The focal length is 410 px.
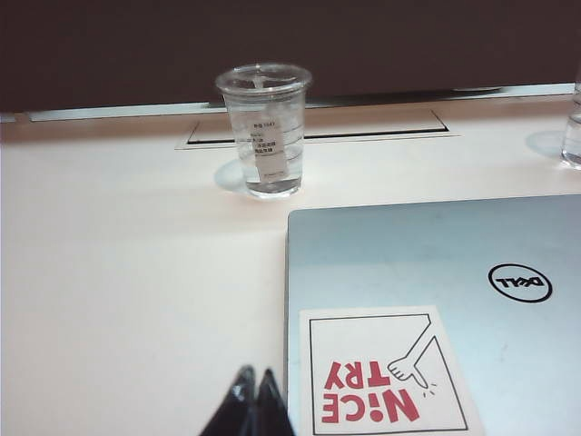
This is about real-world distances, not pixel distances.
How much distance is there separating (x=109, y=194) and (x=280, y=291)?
0.268 m

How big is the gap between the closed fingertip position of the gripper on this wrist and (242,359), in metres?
0.188

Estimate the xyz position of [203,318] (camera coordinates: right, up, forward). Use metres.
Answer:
(-0.070, -0.073, 0.305)

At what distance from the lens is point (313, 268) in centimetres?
31.9

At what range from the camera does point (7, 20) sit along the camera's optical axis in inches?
23.91

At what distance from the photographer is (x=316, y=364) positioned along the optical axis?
0.799 feet

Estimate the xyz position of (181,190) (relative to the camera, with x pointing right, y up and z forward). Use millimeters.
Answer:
(-136, 34, 479)

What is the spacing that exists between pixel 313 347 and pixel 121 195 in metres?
0.323

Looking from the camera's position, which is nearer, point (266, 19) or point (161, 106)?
point (266, 19)

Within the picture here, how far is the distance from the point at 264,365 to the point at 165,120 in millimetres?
534

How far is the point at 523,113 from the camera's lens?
62.8cm

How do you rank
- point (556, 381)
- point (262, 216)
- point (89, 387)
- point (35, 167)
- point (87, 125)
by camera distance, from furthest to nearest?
point (87, 125)
point (35, 167)
point (262, 216)
point (89, 387)
point (556, 381)

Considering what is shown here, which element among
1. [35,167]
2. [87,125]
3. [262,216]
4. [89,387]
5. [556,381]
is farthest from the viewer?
[87,125]

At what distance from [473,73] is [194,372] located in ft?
2.030

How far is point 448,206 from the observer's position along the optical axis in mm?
378

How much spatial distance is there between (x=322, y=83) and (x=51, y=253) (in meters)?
0.463

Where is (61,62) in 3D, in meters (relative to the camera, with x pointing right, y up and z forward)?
(-0.370, 0.245, 0.647)

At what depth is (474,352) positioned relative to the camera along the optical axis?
24.5cm

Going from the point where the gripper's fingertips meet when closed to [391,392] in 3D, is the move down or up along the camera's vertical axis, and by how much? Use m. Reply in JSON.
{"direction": "down", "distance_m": 0.057}

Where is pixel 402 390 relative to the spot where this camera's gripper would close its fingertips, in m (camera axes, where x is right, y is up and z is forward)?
(0.066, -0.056, 0.132)

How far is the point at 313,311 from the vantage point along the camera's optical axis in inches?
11.06

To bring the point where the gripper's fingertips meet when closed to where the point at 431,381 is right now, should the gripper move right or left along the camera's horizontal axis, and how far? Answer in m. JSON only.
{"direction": "right", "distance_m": 0.083}

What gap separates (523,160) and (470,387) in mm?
360

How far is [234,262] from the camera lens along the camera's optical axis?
1.180ft

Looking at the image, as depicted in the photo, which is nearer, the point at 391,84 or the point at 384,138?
the point at 384,138

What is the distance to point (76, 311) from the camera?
1.047ft

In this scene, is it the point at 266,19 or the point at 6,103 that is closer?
the point at 266,19
